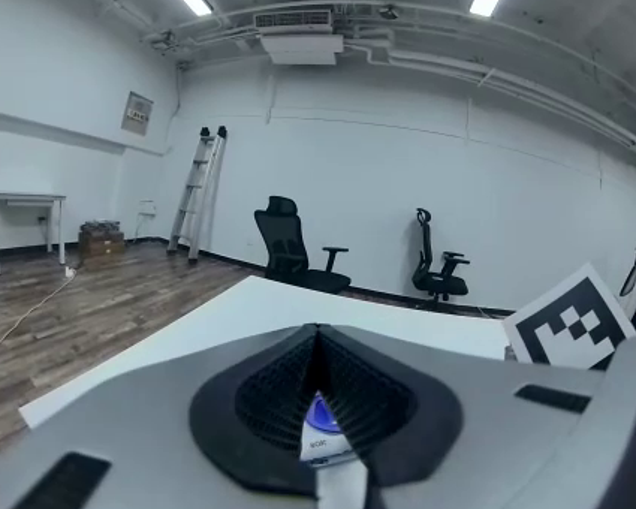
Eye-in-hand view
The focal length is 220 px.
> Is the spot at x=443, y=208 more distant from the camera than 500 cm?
No.
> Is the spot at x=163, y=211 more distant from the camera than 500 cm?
No.
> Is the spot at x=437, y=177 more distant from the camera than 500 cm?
No.
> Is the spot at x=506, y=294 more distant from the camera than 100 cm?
Yes.
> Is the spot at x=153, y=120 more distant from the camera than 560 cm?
No.
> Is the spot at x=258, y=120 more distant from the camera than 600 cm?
No.
